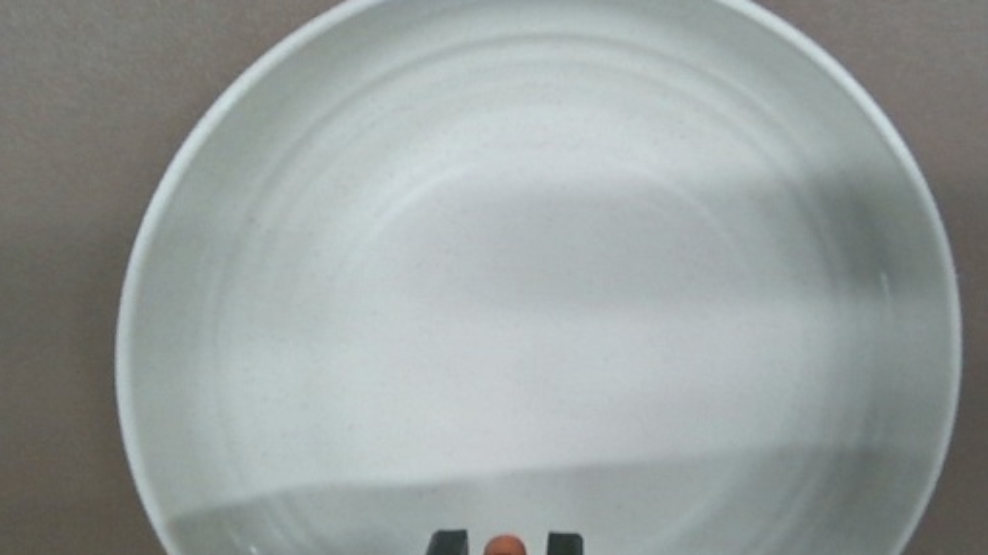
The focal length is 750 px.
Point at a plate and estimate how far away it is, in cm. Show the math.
Position in the image: (544, 245)
Edges: (124, 297), (958, 314)
Apparent size = sqrt((958 - 124)^2 + (314 - 297)^2) = 834 px
True size: about 18.9 cm
Distance = focal length * true size / apparent size = 750 * 18.9 / 834 = 17.0 cm
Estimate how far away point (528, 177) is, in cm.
18.3
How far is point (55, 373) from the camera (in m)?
0.189
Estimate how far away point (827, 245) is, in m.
0.188
